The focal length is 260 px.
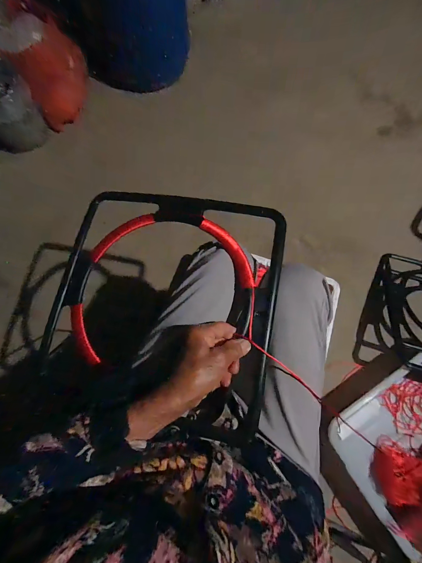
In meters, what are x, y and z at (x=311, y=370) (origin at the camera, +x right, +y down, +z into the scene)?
(0.141, 0.125, 0.369)

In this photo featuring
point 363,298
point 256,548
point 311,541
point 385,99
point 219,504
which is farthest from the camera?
point 385,99

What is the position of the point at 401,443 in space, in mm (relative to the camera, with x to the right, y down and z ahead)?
(490, 417, 674)

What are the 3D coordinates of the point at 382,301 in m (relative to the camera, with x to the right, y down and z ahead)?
(0.509, 0.060, 0.780)

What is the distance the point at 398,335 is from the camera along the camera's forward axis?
28.41 inches

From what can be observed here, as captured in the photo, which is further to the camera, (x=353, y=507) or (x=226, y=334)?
(x=353, y=507)

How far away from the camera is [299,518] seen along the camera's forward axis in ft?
0.97

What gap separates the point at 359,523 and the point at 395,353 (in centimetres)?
41.7

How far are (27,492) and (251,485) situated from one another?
0.21 metres

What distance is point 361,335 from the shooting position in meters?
0.77

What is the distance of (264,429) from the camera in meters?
0.34

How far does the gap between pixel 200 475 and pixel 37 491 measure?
0.494 ft

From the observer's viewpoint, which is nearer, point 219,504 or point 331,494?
point 219,504

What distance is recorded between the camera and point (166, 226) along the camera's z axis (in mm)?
849

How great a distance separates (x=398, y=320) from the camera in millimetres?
733

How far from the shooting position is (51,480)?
0.25 metres

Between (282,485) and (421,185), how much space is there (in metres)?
1.11

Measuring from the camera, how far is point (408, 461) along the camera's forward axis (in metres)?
0.66

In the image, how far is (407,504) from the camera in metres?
0.61

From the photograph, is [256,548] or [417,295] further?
[417,295]

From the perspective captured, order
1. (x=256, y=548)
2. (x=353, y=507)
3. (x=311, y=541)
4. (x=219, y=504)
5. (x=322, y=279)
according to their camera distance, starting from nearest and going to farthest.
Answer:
(x=256, y=548) < (x=219, y=504) < (x=311, y=541) < (x=322, y=279) < (x=353, y=507)

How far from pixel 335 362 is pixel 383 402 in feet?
0.49

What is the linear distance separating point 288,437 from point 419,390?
1.993ft
